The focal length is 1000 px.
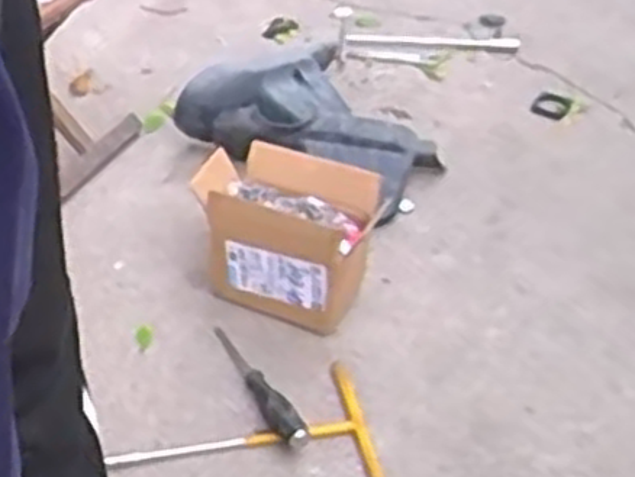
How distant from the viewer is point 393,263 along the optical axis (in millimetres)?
1310

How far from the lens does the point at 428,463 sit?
1.063 meters

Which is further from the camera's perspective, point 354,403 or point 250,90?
point 250,90

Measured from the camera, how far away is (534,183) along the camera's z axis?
1.423 meters

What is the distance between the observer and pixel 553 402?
1.147 m

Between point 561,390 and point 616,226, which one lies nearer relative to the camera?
point 561,390

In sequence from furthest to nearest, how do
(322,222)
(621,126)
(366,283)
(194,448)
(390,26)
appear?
1. (390,26)
2. (621,126)
3. (366,283)
4. (322,222)
5. (194,448)

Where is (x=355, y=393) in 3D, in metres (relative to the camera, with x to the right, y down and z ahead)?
(0.042, 0.172, 1.115)

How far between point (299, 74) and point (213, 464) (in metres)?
0.677

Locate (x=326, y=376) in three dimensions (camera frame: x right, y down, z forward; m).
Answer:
(0.010, 0.156, 1.136)

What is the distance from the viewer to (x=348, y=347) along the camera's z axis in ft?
3.846

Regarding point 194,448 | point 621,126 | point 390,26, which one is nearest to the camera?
point 194,448

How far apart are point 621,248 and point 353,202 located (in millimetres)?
390

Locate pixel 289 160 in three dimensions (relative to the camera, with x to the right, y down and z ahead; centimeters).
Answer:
(-3.5, -9.5, 121.7)

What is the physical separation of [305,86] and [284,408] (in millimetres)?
585

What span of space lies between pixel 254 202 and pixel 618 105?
702 mm

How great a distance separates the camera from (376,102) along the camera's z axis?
158.6 centimetres

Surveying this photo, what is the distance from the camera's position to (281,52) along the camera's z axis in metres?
1.658

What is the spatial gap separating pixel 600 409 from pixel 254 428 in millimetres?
389

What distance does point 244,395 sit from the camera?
1.105 metres

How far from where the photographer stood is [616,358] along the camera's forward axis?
120.3cm

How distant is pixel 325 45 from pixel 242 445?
0.790 metres

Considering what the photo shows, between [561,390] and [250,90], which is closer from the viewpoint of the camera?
[561,390]
